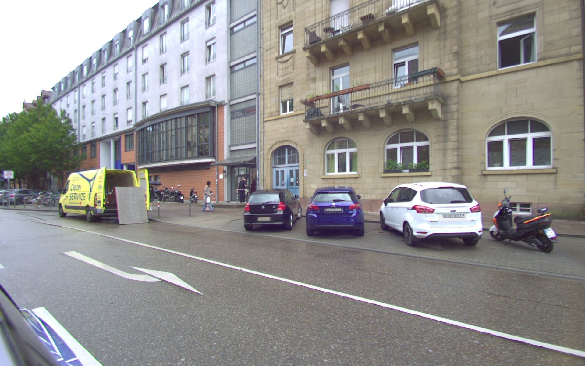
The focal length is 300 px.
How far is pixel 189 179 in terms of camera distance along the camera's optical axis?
82.2ft

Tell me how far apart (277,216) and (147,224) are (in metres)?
6.61

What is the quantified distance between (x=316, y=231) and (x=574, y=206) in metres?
8.74

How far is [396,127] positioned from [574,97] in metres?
5.83

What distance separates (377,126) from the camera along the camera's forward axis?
14.1 meters

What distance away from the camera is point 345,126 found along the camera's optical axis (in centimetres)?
1469

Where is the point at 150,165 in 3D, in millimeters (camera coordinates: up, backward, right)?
(1433, -27541, -12472)

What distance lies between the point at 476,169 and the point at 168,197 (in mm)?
22556

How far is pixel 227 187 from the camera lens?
21977 millimetres

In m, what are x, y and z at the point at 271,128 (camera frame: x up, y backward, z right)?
(3.27, -19.08, -1.06)

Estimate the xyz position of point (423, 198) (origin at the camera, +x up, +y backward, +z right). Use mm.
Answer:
(-384, -7395, 3289)

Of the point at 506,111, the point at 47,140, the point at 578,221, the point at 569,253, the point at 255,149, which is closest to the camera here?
the point at 569,253

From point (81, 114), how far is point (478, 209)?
164 feet

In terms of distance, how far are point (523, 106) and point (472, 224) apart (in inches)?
268

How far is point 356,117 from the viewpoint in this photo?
14.4 m

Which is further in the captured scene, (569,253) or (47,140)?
(47,140)

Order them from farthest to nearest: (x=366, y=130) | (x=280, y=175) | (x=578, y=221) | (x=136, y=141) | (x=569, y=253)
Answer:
(x=136, y=141), (x=280, y=175), (x=366, y=130), (x=578, y=221), (x=569, y=253)

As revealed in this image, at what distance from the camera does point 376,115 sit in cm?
1415

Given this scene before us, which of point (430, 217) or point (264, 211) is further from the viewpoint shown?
point (264, 211)

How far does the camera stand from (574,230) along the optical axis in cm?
852

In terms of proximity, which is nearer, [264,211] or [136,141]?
[264,211]

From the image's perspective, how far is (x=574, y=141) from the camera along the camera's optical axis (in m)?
10.1

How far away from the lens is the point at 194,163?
2398cm
